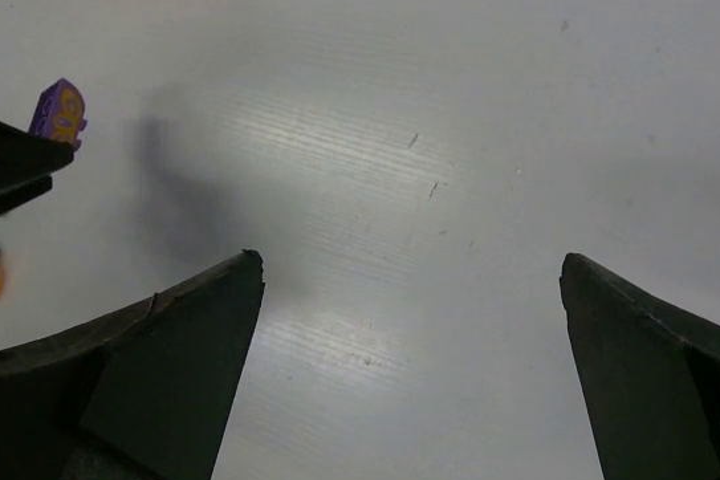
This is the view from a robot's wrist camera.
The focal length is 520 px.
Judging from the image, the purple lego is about 4.0 cm long.
